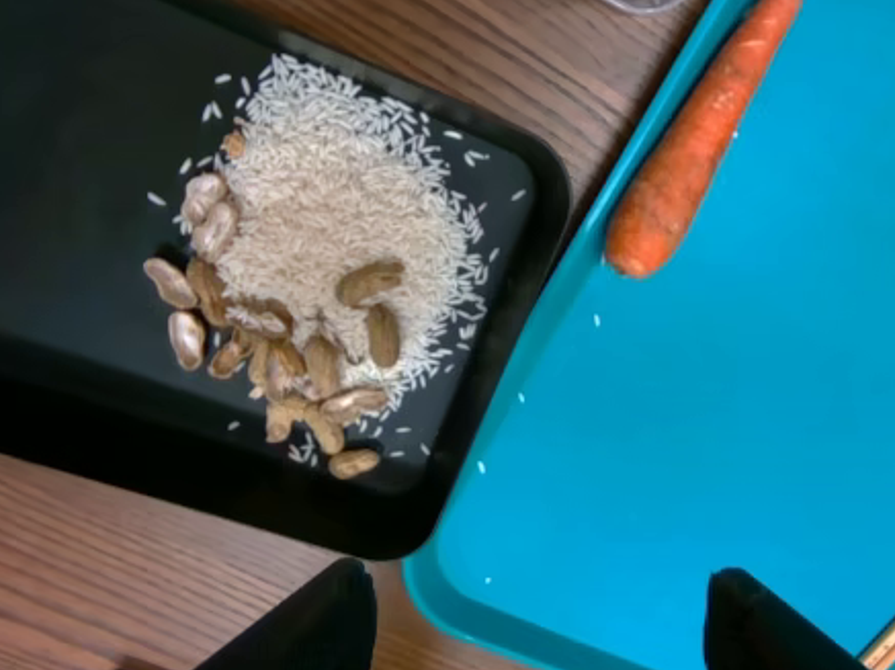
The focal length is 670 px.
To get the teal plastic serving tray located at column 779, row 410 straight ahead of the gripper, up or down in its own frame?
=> down
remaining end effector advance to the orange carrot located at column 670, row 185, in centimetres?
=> approximately 18.6 centimetres
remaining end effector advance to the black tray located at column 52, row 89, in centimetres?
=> approximately 19.3 centimetres
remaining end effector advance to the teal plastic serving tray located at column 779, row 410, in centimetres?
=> approximately 20.2 centimetres
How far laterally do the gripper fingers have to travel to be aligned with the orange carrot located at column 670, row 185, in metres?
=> right by 0.049 metres
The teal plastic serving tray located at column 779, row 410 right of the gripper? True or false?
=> true
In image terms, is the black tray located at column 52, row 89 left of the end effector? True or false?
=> true
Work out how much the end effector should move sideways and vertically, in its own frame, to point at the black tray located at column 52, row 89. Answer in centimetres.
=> left by 18.2 centimetres, up by 5.4 centimetres
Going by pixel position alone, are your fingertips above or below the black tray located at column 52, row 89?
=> below
